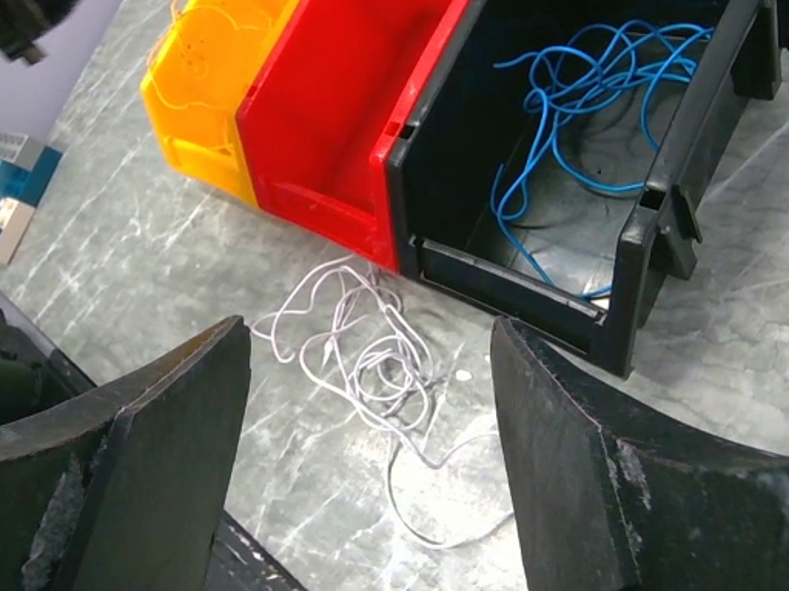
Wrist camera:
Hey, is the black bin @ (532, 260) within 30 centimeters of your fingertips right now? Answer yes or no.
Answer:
Yes
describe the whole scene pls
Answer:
Yellow, red and black open bins sit side by side on a gray veined surface, with a blue cord coiled in the black one and a thin orange-yellow strand at the yellow one. A loose white cord lies in front of them, between two dark gripper jaws. Some small white, blue and tan items are at the left edge.
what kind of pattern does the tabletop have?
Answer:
It has a gray marbled pattern with lighter veins.
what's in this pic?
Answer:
A gripper's two dark jaws over a tangled white cord on a gray surface, with a row of colored bins beyond it.
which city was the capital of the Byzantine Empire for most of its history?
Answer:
Constantinople
